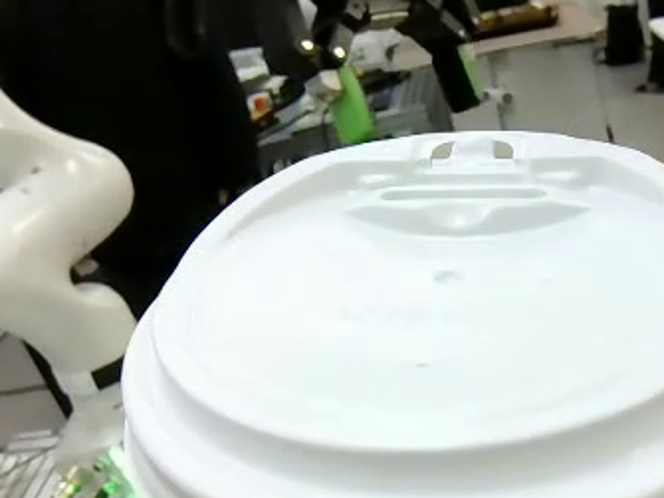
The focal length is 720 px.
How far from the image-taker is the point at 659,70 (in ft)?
13.17

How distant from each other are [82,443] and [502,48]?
151.6 centimetres

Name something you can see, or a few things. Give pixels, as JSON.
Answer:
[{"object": "ridged plastic dome lid", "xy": [450, 360]}]

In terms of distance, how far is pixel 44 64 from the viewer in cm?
140.1

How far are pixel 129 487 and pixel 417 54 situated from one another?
154.3 centimetres

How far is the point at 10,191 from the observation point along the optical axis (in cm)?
70.0

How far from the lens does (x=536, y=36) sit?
187.6 cm

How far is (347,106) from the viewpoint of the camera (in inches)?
14.68

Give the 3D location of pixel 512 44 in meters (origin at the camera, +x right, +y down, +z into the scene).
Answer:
(0.473, -0.560, 1.865)

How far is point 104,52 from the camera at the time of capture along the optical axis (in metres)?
1.39

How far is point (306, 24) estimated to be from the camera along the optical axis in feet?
1.21

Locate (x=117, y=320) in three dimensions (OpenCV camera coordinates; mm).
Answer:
(-240, 75, 783)

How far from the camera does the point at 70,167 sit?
0.74 metres
